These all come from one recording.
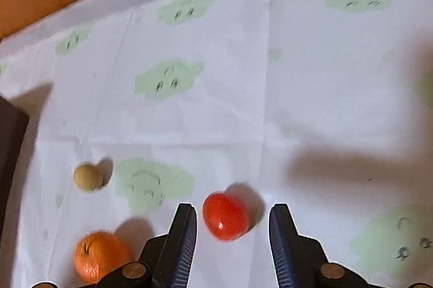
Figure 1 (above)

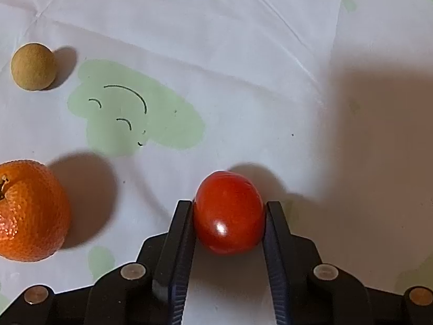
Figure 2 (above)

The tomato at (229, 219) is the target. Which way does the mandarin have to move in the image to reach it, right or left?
Right
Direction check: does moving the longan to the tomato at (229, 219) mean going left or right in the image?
Right
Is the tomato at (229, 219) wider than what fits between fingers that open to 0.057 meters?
No
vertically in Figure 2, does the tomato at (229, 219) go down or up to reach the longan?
Up
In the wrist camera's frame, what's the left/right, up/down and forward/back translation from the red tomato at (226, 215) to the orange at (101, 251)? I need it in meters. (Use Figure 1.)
Left by 0.079 meters, down by 0.027 meters and back by 0.003 meters
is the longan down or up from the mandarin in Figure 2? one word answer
Up
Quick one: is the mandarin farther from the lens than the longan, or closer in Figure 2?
Closer
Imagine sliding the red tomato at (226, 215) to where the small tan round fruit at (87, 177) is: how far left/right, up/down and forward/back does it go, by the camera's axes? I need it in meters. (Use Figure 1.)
Left by 0.111 meters, up by 0.012 meters and forward by 0.049 meters
